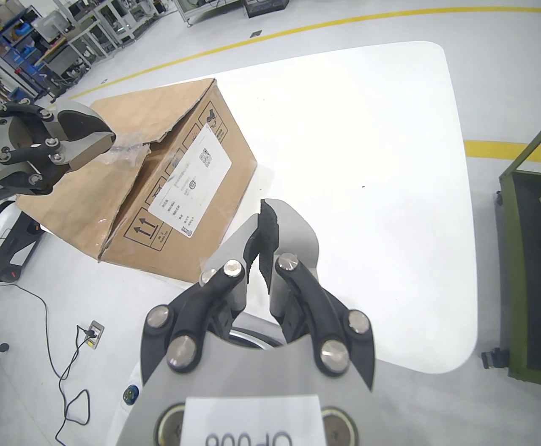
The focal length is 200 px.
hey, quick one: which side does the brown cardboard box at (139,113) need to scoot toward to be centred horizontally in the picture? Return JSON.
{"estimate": "right"}
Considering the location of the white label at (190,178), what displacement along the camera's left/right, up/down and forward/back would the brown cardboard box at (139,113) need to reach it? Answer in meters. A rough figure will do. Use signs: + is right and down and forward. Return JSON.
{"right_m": 0.08, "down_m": 0.09, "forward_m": -0.02}
